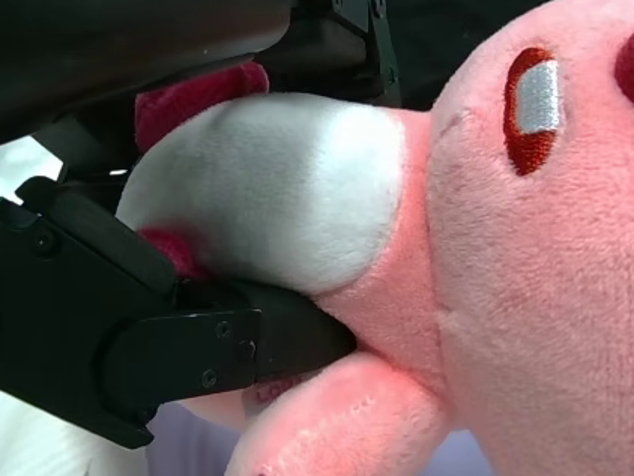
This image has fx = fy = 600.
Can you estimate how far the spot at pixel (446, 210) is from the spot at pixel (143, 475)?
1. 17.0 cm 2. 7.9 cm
1.
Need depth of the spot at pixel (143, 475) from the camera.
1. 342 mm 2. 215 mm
2.
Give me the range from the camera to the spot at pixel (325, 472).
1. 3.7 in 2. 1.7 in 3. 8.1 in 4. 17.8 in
1.
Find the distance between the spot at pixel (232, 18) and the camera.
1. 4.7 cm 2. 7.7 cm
2.
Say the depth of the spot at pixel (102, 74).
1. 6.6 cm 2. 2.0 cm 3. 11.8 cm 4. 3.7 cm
1.
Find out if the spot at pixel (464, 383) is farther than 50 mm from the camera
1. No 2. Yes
2.
